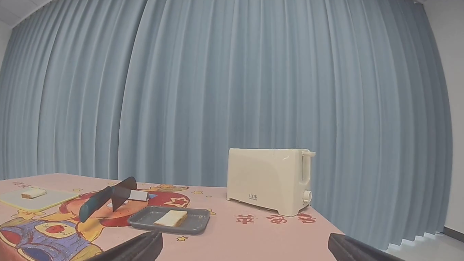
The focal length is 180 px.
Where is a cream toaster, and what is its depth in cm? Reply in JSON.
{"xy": [272, 179], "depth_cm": 43.0}
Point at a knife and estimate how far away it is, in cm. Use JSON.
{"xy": [118, 194], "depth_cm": 37.7}
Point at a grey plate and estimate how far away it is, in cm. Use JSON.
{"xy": [193, 225], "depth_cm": 32.9}
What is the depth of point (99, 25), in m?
1.16
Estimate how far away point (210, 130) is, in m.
1.21
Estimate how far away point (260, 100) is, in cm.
120.1
